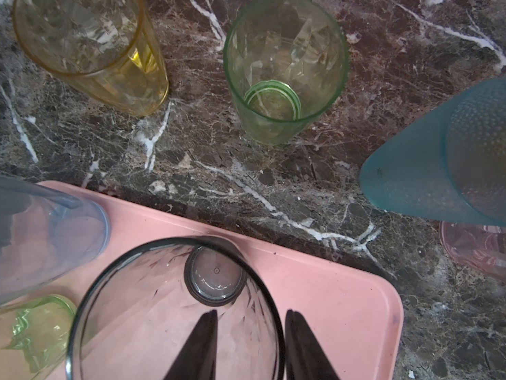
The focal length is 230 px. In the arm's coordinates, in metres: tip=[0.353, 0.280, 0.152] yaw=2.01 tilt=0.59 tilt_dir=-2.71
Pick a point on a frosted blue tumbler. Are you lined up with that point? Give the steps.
Frosted blue tumbler: at (481, 164)
Spot straight below the gripper: (246, 264)
Offset right in the picture ≈ 0.128 m
Offset up in the picture ≈ 0.068 m
Picture right, in the arm's axes = (cos(yaw), sin(yaw)) = (cos(2.01), sin(2.01)) = (-0.425, 0.905)
Picture up, in the arm's axes = (-sin(yaw), cos(yaw)) = (-0.905, -0.425)
Move = offset right × picture right + offset up × picture up = 0.128 × (-0.425, 0.905) + 0.068 × (-0.905, -0.425) = (-0.116, 0.087) m
Goal = tip + move = (0.353, 0.280) + (-0.116, 0.087) = (0.237, 0.367) m
Length of the move = √((-0.116)² + 0.087²) = 0.145 m
Lined up (within 0.02 m)? 0.145 ≥ 0.02, so no
